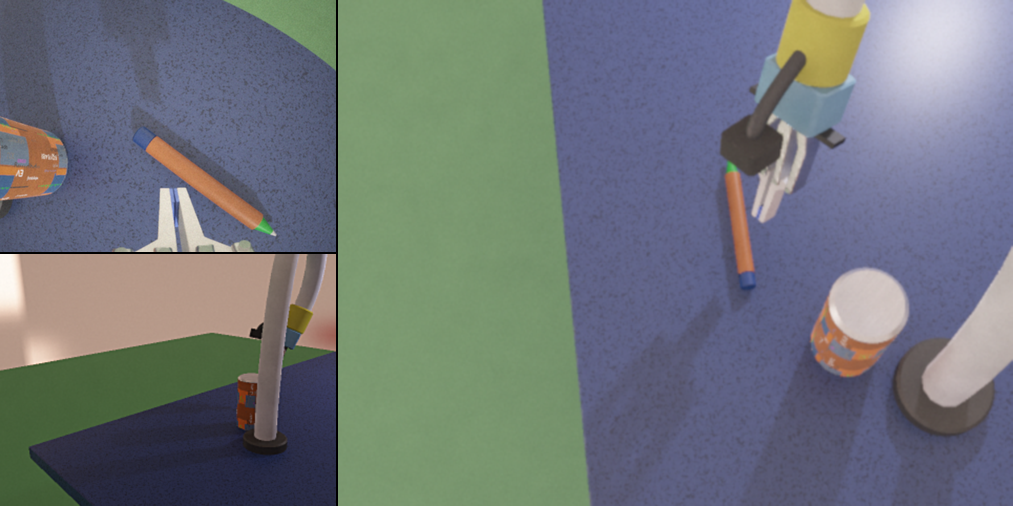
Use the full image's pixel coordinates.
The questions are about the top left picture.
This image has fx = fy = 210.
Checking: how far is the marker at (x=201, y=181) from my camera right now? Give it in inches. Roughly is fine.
around 6 in
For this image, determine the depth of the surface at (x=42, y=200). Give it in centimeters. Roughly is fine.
around 18 cm
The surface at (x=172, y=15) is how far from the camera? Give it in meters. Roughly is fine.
around 0.21 m
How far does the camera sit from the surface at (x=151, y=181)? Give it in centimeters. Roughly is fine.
around 18 cm
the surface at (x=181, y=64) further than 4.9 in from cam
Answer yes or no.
yes
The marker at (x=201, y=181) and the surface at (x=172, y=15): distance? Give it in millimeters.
around 169 mm
